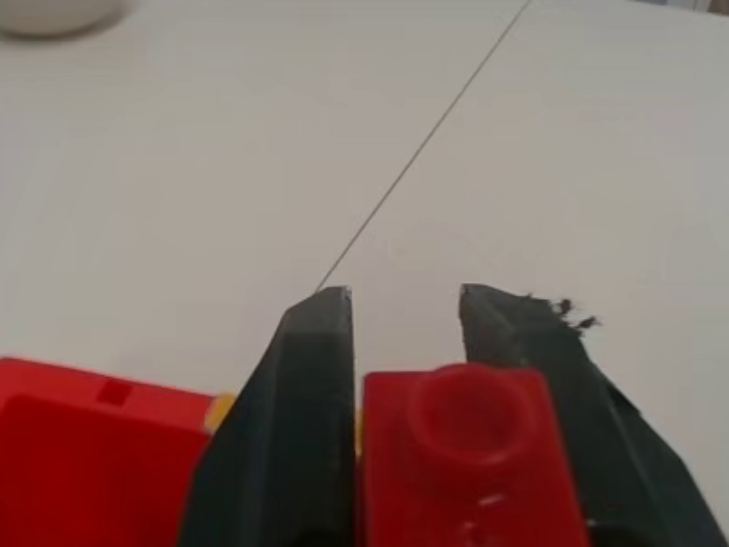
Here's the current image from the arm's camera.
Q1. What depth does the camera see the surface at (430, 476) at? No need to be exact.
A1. Approx. 6 cm

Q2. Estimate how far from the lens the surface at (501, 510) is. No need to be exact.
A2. Approx. 6 cm

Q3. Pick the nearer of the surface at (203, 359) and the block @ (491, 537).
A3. The block @ (491, 537)

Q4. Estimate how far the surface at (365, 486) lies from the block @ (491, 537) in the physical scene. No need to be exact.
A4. Approx. 1 cm

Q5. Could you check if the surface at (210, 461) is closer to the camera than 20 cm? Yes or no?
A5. Yes

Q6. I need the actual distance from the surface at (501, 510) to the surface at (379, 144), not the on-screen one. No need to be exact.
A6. Approx. 37 cm

